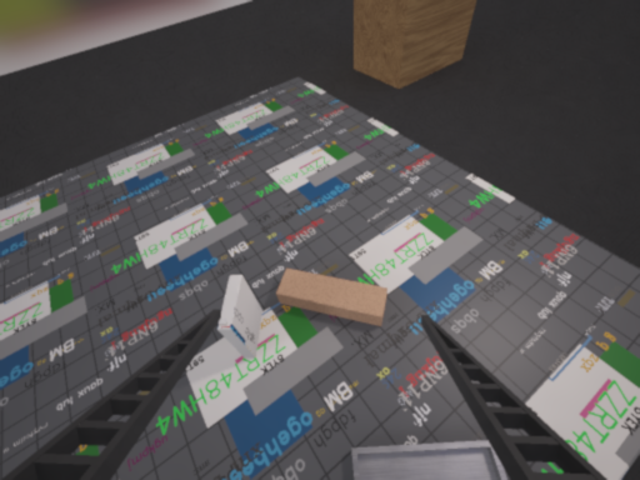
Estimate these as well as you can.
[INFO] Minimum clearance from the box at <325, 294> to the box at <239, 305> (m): 0.019
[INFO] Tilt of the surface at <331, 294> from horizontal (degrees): 0
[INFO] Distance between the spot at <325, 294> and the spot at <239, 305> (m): 0.085
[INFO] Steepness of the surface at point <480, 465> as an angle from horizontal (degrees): 0
